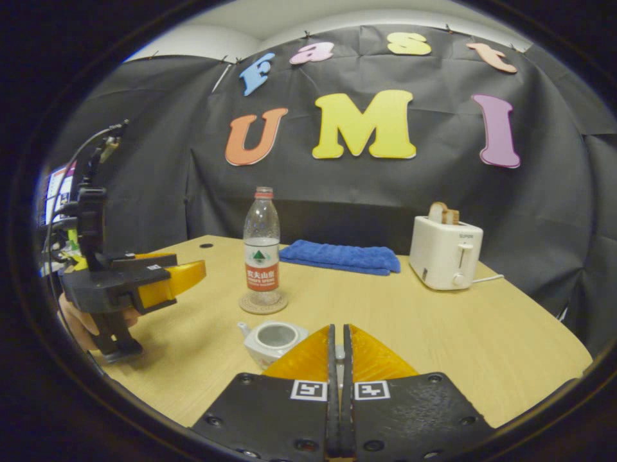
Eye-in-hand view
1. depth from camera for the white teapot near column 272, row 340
~7.9 inches
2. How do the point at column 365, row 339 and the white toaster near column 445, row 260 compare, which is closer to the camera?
the point at column 365, row 339
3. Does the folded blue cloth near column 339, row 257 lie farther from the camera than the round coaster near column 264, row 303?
yes
